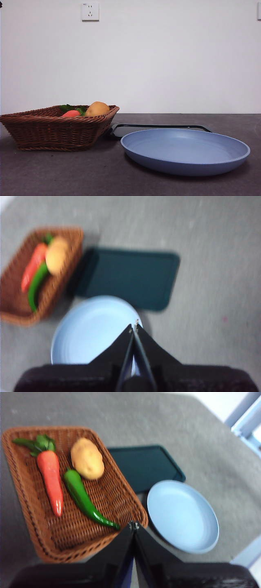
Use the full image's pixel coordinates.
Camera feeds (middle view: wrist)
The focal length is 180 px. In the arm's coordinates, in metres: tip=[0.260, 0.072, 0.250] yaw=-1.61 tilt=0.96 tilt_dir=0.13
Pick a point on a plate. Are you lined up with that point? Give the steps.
Plate: pixel (87, 331)
Going straight down, the gripper lands at: (164, 378)
Error right in the picture ≈ -0.163 m
Error up in the picture ≈ 0.103 m
Picture right, in the arm's axes = (cos(yaw), sin(yaw)) = (cos(-1.61), sin(-1.61)) = (-0.039, -0.999)
Picture up, in the arm's axes = (-sin(yaw), cos(yaw)) = (0.999, -0.039)
Move = error right × picture right + error up × picture up = -0.163 × (-0.039, -0.999) + 0.103 × (0.999, -0.039) = (0.109, 0.159) m
New position = tip + move = (0.260, 0.072) + (0.109, 0.159) = (0.369, 0.231) m
Length of the move = √(0.109² + 0.159²) = 0.193 m
Lined up (within 0.02 m)? 0.193 ≥ 0.02, so no
